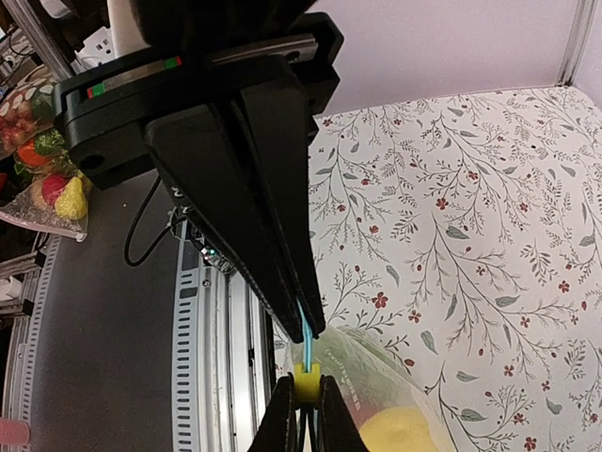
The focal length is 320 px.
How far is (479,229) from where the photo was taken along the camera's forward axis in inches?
15.06

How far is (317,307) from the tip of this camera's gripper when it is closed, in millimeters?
27

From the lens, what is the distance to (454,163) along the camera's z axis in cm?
44.7

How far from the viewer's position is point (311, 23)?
98mm

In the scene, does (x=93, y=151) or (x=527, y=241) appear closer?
(x=93, y=151)

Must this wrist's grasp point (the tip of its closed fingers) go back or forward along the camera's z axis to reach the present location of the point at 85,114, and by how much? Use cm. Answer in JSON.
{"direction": "back", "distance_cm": 2.3}

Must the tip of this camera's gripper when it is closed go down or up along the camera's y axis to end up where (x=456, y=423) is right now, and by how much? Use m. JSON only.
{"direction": "down", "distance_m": 0.160}

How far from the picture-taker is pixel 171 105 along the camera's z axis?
77 mm

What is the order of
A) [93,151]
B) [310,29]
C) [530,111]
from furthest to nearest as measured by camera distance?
[530,111], [310,29], [93,151]

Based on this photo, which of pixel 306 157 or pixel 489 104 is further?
pixel 489 104

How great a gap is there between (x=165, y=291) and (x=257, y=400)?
8.29 inches

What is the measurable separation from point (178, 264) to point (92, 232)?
0.249 m

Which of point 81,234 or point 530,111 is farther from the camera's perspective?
point 81,234

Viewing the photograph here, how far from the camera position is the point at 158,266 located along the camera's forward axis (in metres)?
0.462

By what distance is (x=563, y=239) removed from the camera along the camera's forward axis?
0.341 metres

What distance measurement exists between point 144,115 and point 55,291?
62.3 cm

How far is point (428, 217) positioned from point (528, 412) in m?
0.280

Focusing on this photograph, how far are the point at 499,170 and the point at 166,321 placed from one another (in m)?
0.539

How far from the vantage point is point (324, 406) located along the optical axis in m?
0.073

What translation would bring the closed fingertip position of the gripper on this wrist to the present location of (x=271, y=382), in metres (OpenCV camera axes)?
(-0.037, 0.132, 0.247)

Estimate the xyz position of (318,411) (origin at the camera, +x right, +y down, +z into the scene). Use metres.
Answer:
(0.004, 0.052, 0.078)

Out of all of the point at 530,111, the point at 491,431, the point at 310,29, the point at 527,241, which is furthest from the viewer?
the point at 530,111

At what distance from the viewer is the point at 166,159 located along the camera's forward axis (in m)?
0.077

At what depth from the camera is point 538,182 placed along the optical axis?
1.296ft

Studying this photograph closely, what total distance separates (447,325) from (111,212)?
60.4cm

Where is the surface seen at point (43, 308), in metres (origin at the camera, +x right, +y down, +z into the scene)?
(-0.506, 0.165, 0.471)

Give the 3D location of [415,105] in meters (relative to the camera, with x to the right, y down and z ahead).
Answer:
(0.205, -0.214, 0.531)
